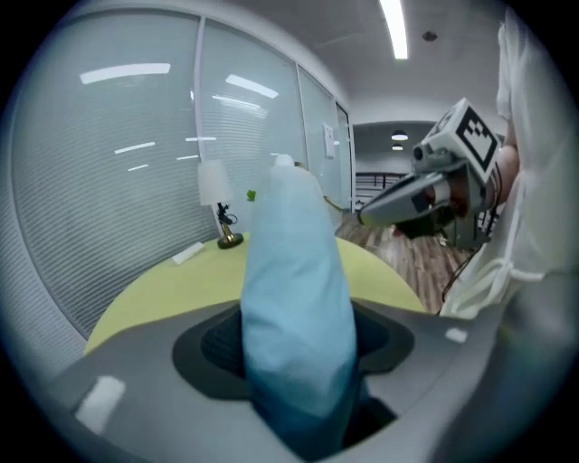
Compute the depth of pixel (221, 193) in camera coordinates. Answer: roughly 0.511 m
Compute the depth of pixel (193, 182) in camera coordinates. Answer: roughly 0.629 m
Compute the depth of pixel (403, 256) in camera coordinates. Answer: roughly 1.439 m
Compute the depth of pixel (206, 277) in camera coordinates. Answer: roughly 0.402 m
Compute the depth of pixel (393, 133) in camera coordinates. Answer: roughly 2.706 m
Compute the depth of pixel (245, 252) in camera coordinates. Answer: roughly 0.538 m
